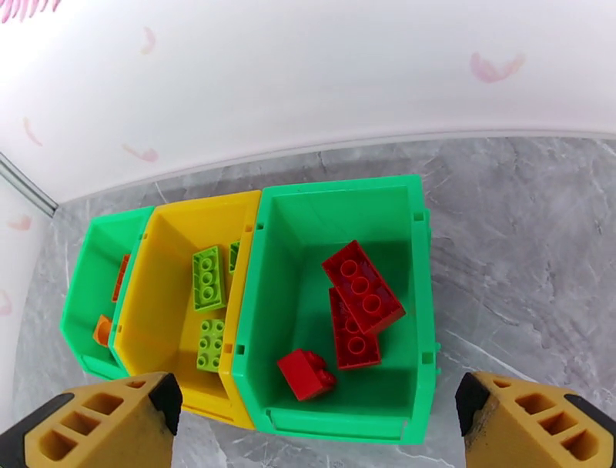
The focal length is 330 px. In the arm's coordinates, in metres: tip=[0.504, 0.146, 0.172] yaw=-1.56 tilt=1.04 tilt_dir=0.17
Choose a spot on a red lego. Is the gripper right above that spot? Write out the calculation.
Red lego: pixel (302, 368)
Where the gripper would land: (375, 402)
Offset right in the image ≈ -0.042 m
Offset up in the image ≈ 0.025 m
Image right, in the arm's axes = (cos(yaw), sin(yaw)) = (cos(-1.56), sin(-1.56)) = (0.011, -1.000)
Image up, in the arm's axes = (-sin(yaw), cos(yaw)) = (1.000, 0.011)
Move = offset right * image right + offset up * image up = -0.042 * (0.011, -1.000) + 0.025 * (1.000, 0.011) = (0.025, 0.042) m
Goal = tip + move = (0.504, 0.146) + (0.025, 0.042) = (0.529, 0.188) m
Length of the move = sqrt(0.025^2 + 0.042^2) = 0.049 m
Lined up (within 0.02 m)? 0.049 >= 0.02, so no
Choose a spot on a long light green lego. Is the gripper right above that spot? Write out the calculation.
Long light green lego: pixel (208, 275)
Where the gripper would land: (375, 402)
Offset right in the image ≈ -0.153 m
Offset up in the image ≈ 0.123 m
Image right, in the arm's axes = (cos(yaw), sin(yaw)) = (cos(-1.56), sin(-1.56)) = (0.011, -1.000)
Image up, in the arm's axes = (-sin(yaw), cos(yaw)) = (1.000, 0.011)
Move = offset right * image right + offset up * image up = -0.153 * (0.011, -1.000) + 0.123 * (1.000, 0.011) = (0.121, 0.154) m
Goal = tip + move = (0.504, 0.146) + (0.121, 0.154) = (0.625, 0.300) m
Length of the move = sqrt(0.121^2 + 0.154^2) = 0.196 m
Lined up (within 0.02 m)? 0.196 >= 0.02, so no
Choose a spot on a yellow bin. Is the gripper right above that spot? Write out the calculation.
Yellow bin: pixel (157, 339)
Where the gripper would land: (375, 402)
Offset right in the image ≈ -0.188 m
Offset up in the image ≈ 0.050 m
Image right, in the arm's axes = (cos(yaw), sin(yaw)) = (cos(-1.56), sin(-1.56)) = (0.011, -1.000)
Image up, in the arm's axes = (-sin(yaw), cos(yaw)) = (1.000, 0.011)
Move = offset right * image right + offset up * image up = -0.188 * (0.011, -1.000) + 0.050 * (1.000, 0.011) = (0.048, 0.189) m
Goal = tip + move = (0.504, 0.146) + (0.048, 0.189) = (0.552, 0.335) m
Length of the move = sqrt(0.048^2 + 0.189^2) = 0.195 m
Lined up (within 0.02 m)? 0.195 >= 0.02, so no
